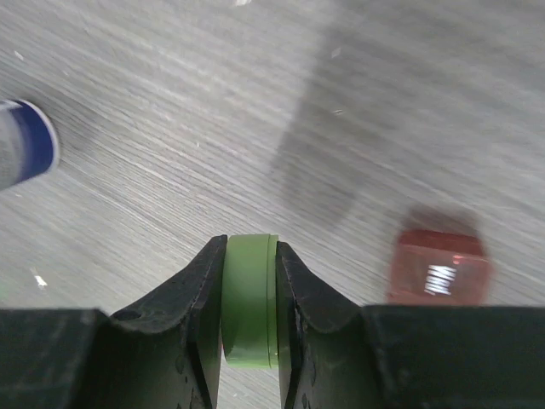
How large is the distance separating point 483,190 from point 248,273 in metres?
0.113

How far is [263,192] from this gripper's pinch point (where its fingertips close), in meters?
0.056

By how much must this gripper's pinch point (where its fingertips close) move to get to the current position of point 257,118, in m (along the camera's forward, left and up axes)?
(0.034, -0.002, 0.060)

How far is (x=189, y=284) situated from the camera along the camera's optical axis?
9.5 cm

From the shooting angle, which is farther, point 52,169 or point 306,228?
point 52,169

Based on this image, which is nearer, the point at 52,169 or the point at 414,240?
the point at 414,240

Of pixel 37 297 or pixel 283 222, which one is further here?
pixel 37 297

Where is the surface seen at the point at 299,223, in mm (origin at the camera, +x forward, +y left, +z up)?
(200, -14, -10)

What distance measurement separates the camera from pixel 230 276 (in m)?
0.117

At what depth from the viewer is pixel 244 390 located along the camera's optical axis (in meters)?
0.274

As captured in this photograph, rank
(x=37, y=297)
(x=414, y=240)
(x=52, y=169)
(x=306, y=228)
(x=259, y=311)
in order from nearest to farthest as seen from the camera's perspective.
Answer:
(x=259, y=311) < (x=414, y=240) < (x=306, y=228) < (x=52, y=169) < (x=37, y=297)

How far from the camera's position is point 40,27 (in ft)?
0.665

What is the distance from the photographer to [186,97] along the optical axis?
0.627ft

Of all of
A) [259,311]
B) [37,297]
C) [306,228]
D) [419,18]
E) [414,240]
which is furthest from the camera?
[37,297]

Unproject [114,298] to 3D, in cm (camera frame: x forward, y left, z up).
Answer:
(28.2, 12.4, -7.4)

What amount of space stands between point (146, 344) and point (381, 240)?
0.527 feet

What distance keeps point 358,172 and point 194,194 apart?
9.5cm

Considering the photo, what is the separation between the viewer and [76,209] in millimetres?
255

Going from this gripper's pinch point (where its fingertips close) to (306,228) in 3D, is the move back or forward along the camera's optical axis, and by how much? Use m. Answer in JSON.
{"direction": "forward", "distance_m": 0.051}

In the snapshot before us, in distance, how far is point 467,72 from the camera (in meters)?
0.147

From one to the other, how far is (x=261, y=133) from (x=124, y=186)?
0.102 meters

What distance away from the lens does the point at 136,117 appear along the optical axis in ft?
0.677

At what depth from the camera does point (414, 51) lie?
0.150 meters

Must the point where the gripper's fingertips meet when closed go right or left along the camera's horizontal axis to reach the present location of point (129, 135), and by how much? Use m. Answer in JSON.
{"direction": "left", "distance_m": 0.074}

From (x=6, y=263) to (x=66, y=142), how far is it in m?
0.162

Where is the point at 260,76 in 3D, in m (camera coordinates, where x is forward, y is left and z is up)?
(0.174, 0.006, 0.061)
